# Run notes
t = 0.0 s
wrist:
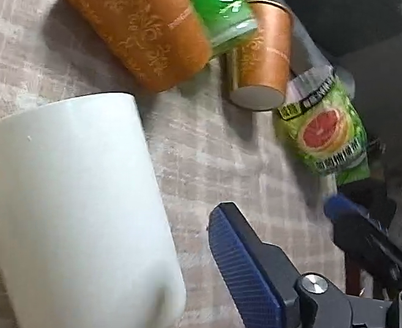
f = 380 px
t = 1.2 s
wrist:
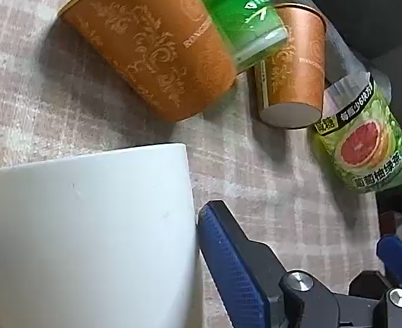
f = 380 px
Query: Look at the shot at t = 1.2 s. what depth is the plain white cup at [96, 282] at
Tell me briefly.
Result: I'd estimate 3.5 in.
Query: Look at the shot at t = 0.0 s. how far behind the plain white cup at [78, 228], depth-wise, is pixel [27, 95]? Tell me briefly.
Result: That's about 2.5 in.
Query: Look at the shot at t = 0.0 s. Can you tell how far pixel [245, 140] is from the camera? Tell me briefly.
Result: It's 13.6 in away.
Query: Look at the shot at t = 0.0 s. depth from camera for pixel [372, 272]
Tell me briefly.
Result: About 6.2 in.
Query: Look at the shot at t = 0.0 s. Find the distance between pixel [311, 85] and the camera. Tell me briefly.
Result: Roughly 14.9 in.
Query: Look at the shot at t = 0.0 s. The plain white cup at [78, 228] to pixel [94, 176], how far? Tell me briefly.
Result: Roughly 0.7 in.
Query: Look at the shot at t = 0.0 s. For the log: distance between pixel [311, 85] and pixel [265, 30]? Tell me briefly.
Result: It's about 3.7 in.
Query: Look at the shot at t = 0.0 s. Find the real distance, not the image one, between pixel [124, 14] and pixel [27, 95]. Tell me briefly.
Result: Around 2.7 in.
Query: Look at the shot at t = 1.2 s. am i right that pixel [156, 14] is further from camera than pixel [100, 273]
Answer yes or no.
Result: Yes.
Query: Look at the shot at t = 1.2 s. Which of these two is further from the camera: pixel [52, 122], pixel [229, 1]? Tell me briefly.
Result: I think pixel [229, 1].
